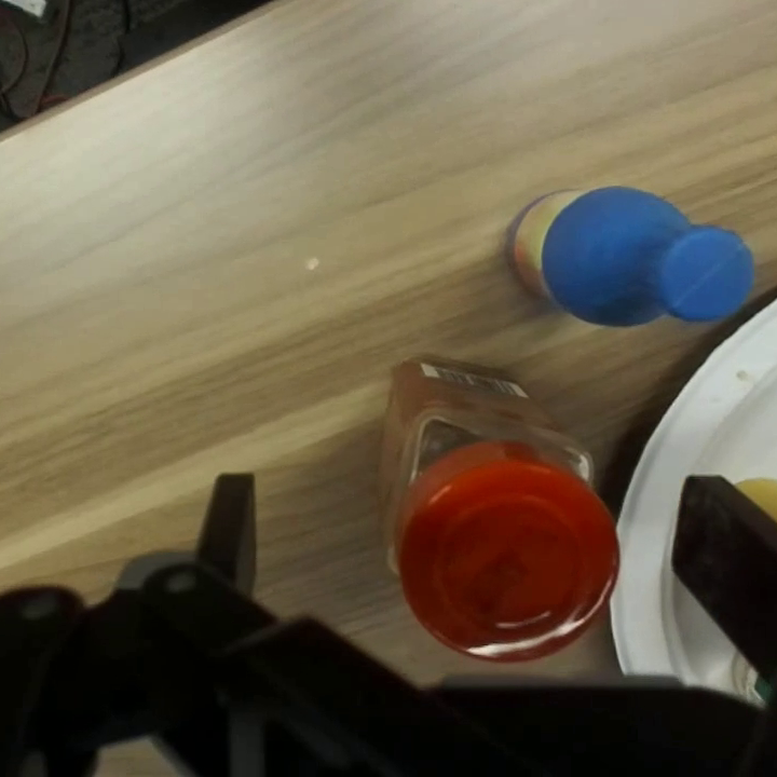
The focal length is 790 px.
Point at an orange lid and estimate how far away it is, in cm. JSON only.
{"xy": [510, 541], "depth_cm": 15.6}
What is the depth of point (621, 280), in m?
0.159
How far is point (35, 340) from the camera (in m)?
0.261
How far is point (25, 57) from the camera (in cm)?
127.8
